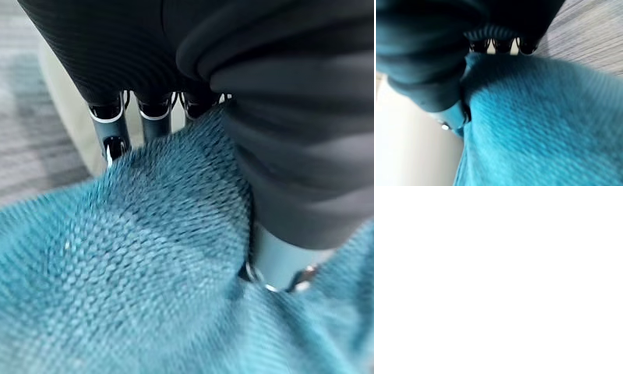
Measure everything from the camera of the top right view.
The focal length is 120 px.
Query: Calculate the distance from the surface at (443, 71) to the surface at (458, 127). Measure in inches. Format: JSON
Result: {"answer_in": 2.6}
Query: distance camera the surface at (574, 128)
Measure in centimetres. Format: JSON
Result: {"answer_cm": 6.8}
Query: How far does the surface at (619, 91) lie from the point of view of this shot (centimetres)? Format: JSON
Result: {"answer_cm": 7.3}
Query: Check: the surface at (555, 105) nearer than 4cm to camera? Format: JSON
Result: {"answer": false}
